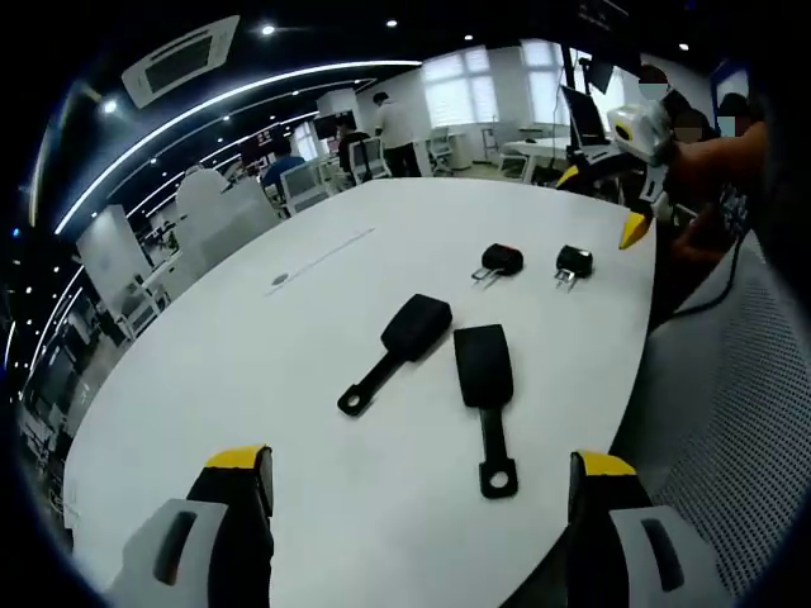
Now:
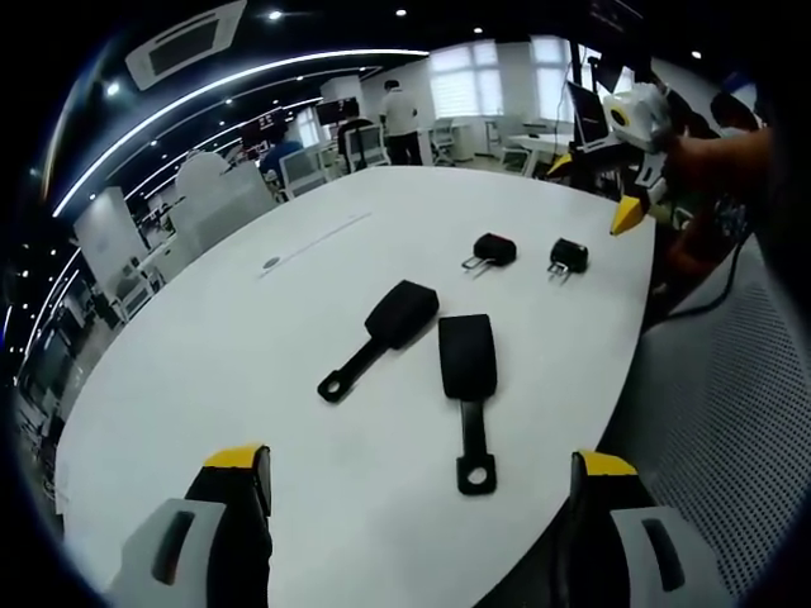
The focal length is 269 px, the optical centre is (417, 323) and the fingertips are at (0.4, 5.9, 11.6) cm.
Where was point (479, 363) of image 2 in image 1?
[495, 372]
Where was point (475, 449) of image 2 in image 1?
[496, 454]
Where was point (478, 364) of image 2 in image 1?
[494, 372]
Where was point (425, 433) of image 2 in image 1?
[445, 442]
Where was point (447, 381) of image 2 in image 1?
[466, 391]
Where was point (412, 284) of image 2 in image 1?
[425, 297]
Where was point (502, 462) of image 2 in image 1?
[522, 466]
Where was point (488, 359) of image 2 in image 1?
[504, 367]
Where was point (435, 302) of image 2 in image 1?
[448, 314]
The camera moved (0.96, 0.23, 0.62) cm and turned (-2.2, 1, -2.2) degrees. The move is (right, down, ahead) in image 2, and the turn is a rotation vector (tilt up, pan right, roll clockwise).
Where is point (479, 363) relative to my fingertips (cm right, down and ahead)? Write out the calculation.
Same point in image 1: (495, 372)
Lens distortion: small
Without the rotation = (495, 372) rotated by (2.2, -1, 2.2) degrees = (488, 364)
Parallax in x = 488 − 479 = 9 px, too small to triangulate
Depth ≈ 20.7 cm
Right of the camera = (x − centre x) × depth ÷ focal length = (479 − 417) × 20.7 ÷ 269 = 4.8 cm
Down from the camera = (y − centre y) × depth ÷ focal length = (363 − 323) × 20.7 ÷ 269 = 3.1 cm
Offset = (right, down, depth) − fingertips = (4.8, 3.1, 20.7) − (0.4, 5.9, 11.6) = (4.4, -2.8, 9.1) cm
Between the fingers? no
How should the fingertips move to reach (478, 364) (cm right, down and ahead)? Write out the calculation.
Same point in image 1: (494, 372)
Lens distortion: small
Without the rotation = (494, 372) rotated by (2.2, -1, 2.2) degrees = (487, 364)
Parallax in x = 487 − 478 = 9 px, too small to triangulate
Depth ≈ 20.6 cm
Right of the camera = (x − centre x) × depth ÷ focal length = (478 − 417) × 20.6 ÷ 269 = 4.7 cm
Down from the camera = (y − centre y) × depth ÷ focal length = (364 − 323) × 20.6 ÷ 269 = 3.1 cm
Offset = (right, down, depth) − fingertips = (4.7, 3.1, 20.6) − (0.4, 5.9, 11.6) = (4.3, -2.8, 9.0) cm
Between the fingers? no
